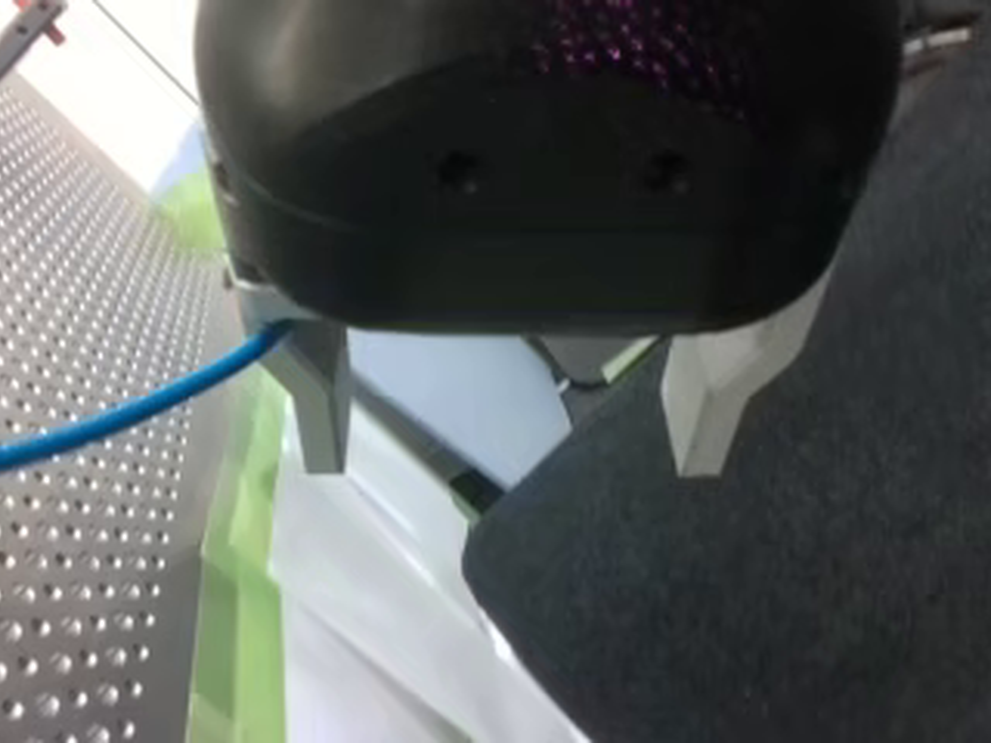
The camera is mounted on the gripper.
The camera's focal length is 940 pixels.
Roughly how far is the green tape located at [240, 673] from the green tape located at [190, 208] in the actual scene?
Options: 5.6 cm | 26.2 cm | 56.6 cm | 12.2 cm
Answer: 56.6 cm
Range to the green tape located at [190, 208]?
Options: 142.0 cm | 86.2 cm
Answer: 86.2 cm
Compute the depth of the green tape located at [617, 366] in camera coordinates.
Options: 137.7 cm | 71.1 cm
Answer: 137.7 cm
